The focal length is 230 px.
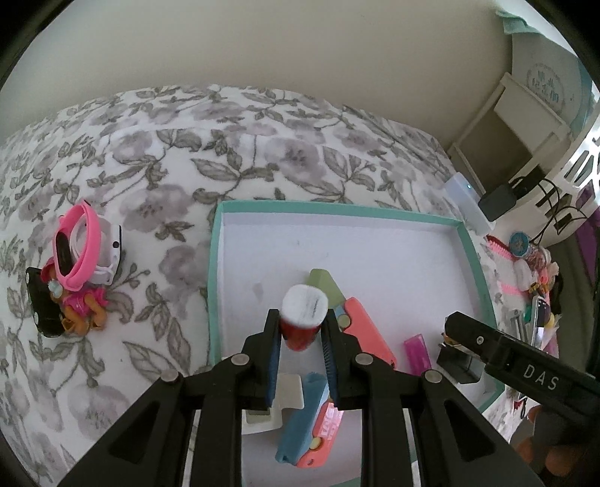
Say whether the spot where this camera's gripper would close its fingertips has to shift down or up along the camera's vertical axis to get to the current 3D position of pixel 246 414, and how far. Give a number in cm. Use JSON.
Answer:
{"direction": "down", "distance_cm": 5.9}

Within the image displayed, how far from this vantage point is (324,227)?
8.52 inches

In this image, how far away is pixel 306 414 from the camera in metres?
0.119

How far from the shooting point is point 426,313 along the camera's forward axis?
20.5cm

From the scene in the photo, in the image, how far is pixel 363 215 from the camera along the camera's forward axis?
214mm

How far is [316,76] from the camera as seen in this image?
13.16 inches

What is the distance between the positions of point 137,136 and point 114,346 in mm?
242

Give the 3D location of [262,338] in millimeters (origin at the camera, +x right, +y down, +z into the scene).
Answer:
(-15, 33, 89)

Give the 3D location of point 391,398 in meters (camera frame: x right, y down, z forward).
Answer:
(0.028, 0.043, 0.056)

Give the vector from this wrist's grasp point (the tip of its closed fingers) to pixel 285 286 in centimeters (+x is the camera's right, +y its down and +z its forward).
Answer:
(-1.0, -1.2, 5.3)

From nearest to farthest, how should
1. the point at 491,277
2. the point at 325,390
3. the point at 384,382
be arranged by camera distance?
the point at 384,382 → the point at 325,390 → the point at 491,277

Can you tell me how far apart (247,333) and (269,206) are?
0.333 ft

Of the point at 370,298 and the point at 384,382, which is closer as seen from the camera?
the point at 384,382

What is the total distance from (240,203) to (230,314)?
0.283 ft

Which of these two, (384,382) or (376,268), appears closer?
(384,382)

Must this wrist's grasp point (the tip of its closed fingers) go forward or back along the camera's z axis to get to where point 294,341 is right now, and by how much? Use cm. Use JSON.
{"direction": "back", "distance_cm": 2.2}

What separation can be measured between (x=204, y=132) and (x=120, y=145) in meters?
0.117

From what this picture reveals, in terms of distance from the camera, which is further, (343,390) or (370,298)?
(370,298)

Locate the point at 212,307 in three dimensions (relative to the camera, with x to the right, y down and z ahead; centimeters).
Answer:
(-5.5, 3.2, 13.8)

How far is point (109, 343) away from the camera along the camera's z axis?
0.127 metres

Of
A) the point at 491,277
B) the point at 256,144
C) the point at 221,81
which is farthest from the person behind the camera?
the point at 221,81

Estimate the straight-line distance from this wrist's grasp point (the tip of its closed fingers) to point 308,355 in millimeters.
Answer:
52

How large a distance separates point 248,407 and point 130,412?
4.1 centimetres

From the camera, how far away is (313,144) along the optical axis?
0.849 feet

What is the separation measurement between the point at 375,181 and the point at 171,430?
0.989ft

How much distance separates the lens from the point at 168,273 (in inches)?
6.54

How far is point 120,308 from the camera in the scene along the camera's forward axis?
142mm
